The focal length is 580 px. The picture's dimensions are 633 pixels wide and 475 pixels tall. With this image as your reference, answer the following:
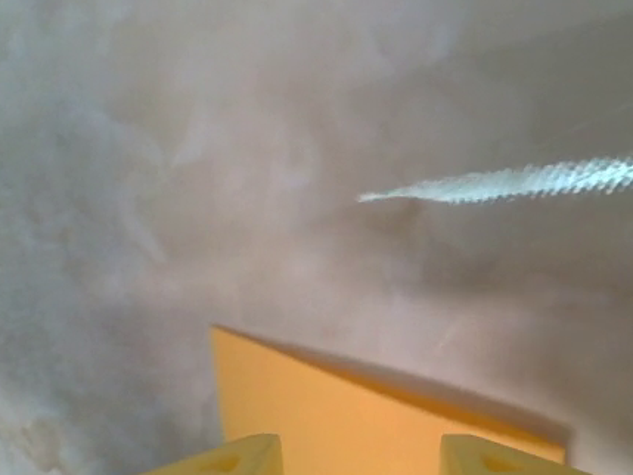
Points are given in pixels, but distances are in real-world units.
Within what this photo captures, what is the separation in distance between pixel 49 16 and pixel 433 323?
0.452 ft

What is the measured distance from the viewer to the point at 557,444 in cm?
9.5

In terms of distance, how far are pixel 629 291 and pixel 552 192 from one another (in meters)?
0.018

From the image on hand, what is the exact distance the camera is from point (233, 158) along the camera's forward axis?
0.429 feet

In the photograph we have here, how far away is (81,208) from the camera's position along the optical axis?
7.06 inches

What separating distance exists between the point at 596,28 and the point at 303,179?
0.061 metres

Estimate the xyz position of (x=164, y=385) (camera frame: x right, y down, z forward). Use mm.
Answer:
(-44, 43, 171)

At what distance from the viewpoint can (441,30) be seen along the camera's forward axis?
0.093m

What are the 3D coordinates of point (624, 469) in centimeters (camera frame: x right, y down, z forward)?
(4.9, 3.7, 8.8)

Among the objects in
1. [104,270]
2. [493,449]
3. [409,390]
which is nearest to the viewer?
[493,449]

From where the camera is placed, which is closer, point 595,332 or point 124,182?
point 595,332

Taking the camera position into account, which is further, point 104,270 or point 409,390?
point 104,270

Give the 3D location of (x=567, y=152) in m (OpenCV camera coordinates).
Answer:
(0.037, -0.013, 0.084)

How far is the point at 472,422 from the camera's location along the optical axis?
0.345 feet

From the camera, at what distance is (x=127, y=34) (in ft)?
0.479

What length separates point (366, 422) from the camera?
12.2 centimetres

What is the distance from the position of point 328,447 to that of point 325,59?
8.4cm

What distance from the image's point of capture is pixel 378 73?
0.102 meters

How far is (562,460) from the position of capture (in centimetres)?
9.5

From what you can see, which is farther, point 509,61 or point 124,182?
point 124,182

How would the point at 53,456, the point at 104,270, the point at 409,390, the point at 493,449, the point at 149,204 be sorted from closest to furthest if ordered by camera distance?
the point at 493,449 → the point at 409,390 → the point at 149,204 → the point at 104,270 → the point at 53,456

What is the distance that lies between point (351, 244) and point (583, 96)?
51 millimetres

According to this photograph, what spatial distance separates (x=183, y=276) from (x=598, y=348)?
10.3 centimetres
